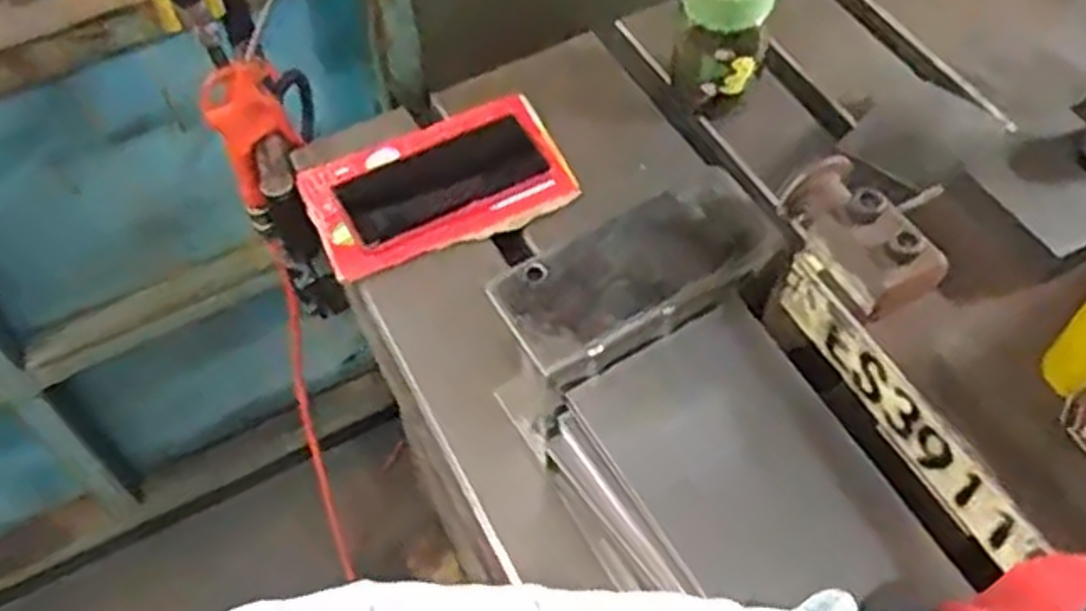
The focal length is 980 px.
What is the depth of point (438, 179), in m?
0.751
